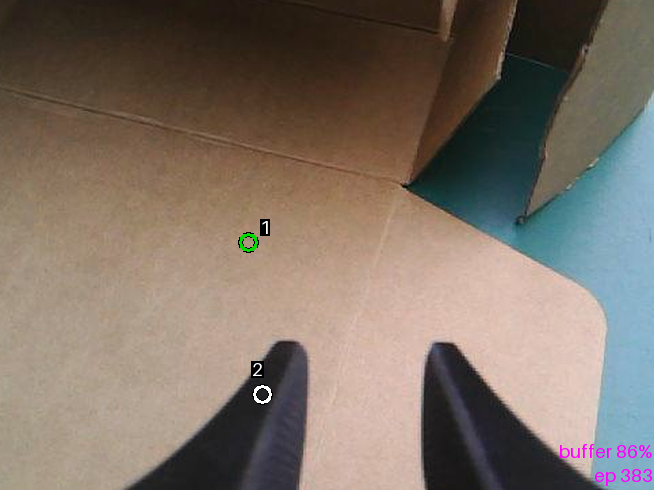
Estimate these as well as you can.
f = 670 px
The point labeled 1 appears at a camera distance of 12 inches.
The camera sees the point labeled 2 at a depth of 4 inches.
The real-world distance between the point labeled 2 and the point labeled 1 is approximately 8 inches.
